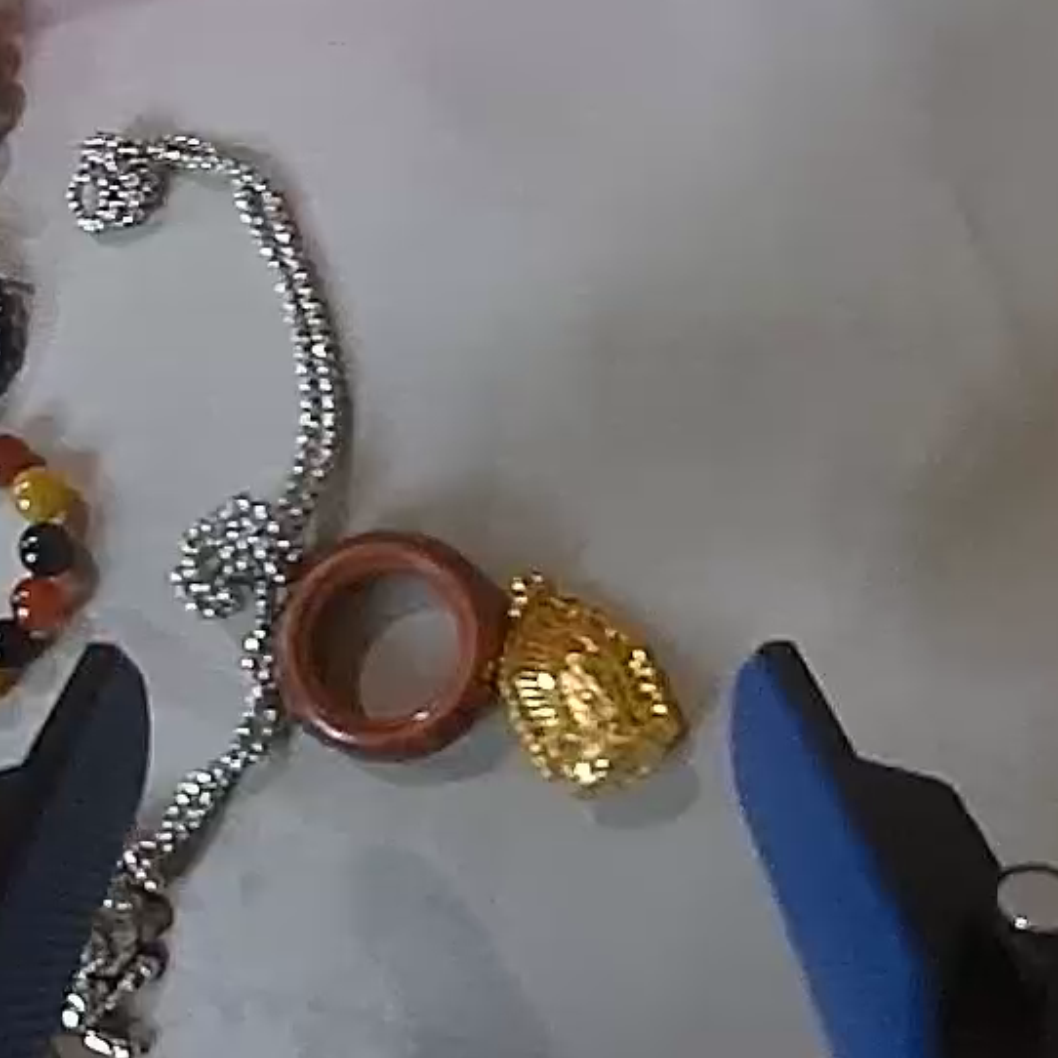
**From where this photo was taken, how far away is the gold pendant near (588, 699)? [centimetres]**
Roughly 14 centimetres.

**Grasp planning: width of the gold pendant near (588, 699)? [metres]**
Roughly 0.02 metres.

